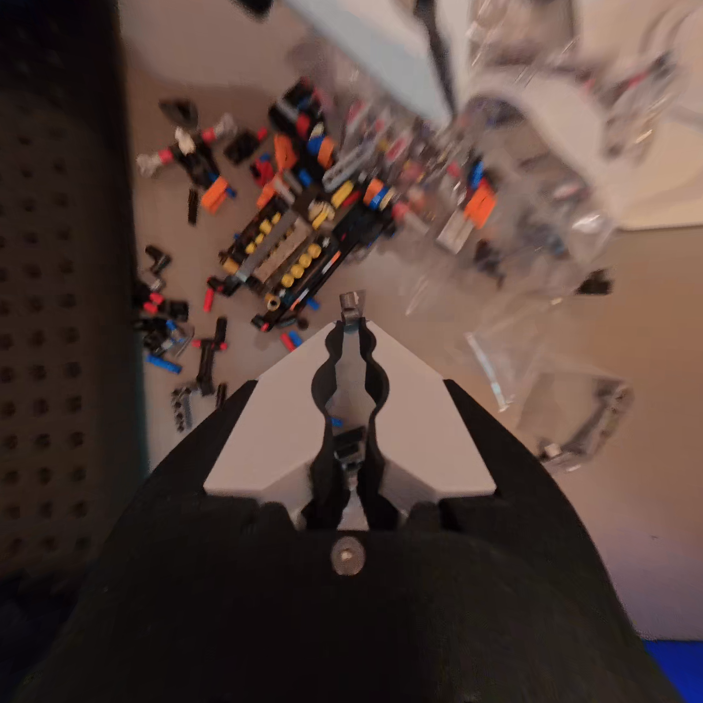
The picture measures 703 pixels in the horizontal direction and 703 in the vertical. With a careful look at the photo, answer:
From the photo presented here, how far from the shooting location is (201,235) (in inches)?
8.35

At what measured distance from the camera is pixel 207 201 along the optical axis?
0.672 ft

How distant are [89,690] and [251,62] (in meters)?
0.31

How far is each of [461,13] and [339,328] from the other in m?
0.11

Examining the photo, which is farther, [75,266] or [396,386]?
[75,266]

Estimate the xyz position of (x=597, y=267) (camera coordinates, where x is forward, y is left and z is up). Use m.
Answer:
(0.209, -0.174, 0.060)

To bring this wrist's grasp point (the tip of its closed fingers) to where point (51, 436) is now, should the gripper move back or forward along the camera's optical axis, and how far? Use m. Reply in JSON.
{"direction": "forward", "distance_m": 0.033}

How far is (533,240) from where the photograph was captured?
208mm

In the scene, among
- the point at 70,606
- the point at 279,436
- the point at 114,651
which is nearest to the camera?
the point at 114,651

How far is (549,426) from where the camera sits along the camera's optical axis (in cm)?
20.7

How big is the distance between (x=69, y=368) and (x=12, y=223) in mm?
102

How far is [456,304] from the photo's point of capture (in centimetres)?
21.0

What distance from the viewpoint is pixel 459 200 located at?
20.6cm

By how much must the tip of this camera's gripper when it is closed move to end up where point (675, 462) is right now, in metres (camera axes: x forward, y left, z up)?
(0.053, -0.225, -0.092)

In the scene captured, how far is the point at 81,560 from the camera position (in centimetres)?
18.2

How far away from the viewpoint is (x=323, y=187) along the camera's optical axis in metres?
0.20

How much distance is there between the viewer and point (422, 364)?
102 millimetres

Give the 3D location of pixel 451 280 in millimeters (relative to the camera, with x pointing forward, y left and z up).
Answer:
(210, -71, 51)

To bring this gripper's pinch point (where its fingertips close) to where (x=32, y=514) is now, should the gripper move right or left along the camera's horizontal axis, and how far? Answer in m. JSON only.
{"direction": "left", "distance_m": 0.200}

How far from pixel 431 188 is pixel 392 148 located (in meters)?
0.04

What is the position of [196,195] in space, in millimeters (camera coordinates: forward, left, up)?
(209, 110, 111)

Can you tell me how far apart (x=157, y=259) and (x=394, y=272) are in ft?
0.55

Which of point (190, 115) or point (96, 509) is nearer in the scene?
point (96, 509)

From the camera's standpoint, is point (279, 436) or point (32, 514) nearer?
point (279, 436)

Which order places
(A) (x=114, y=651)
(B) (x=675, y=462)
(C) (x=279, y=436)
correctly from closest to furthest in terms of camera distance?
(A) (x=114, y=651) < (C) (x=279, y=436) < (B) (x=675, y=462)

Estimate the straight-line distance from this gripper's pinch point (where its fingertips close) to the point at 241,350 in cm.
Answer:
9.8

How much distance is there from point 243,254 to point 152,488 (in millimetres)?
150
